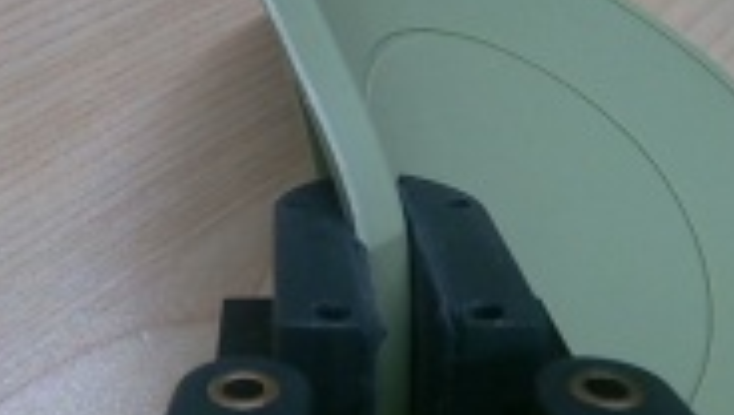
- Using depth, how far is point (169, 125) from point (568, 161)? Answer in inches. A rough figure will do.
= 3
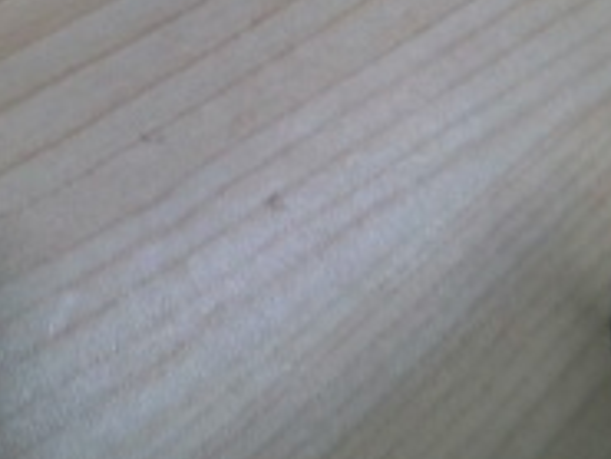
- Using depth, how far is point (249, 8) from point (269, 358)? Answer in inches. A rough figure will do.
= 2
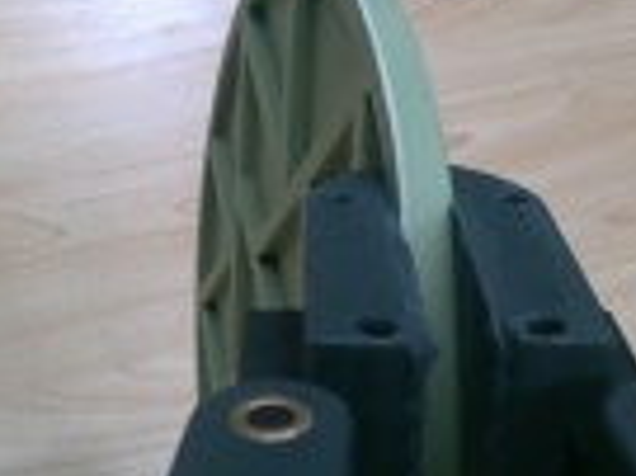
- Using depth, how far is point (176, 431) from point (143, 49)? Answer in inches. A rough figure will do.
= 6
